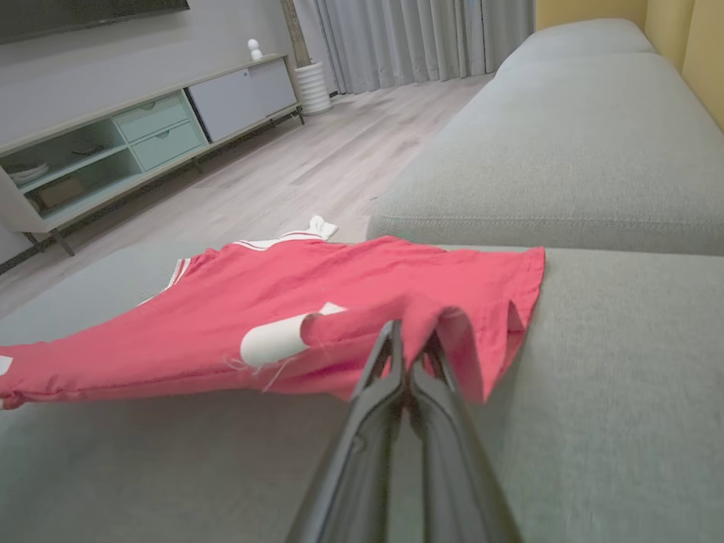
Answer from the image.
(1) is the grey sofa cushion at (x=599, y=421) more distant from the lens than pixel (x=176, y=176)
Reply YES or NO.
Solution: NO
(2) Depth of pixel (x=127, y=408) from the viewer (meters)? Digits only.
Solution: 0.30
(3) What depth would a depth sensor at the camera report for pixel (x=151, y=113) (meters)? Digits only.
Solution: 2.11
